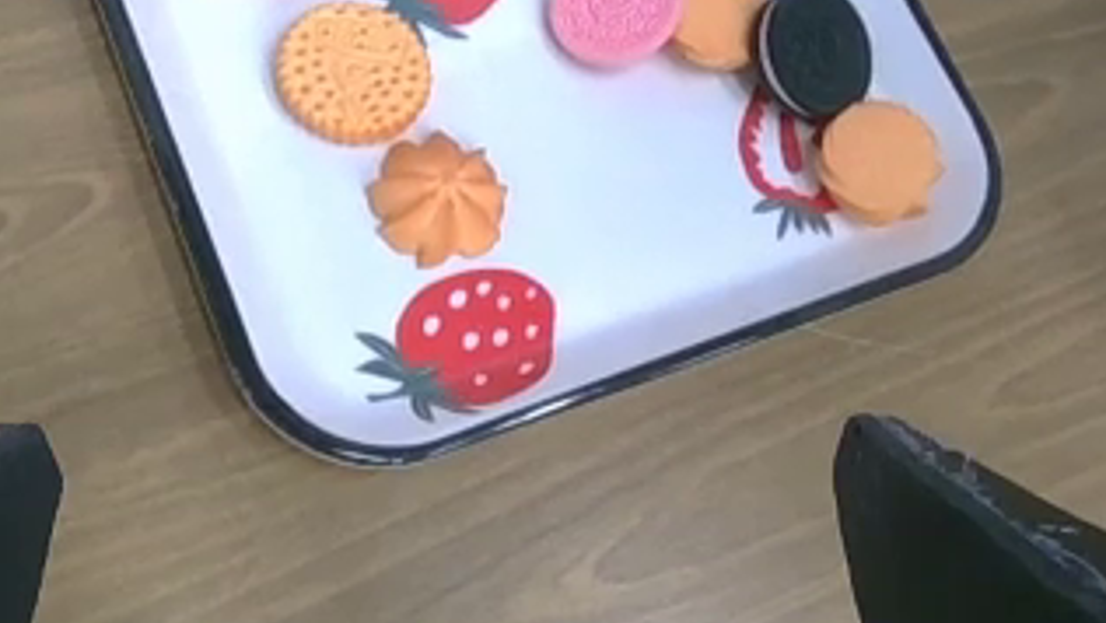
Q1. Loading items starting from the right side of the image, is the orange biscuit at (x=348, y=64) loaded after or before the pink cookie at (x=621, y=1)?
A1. After

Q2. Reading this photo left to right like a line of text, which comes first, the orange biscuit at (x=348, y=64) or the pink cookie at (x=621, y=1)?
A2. The orange biscuit

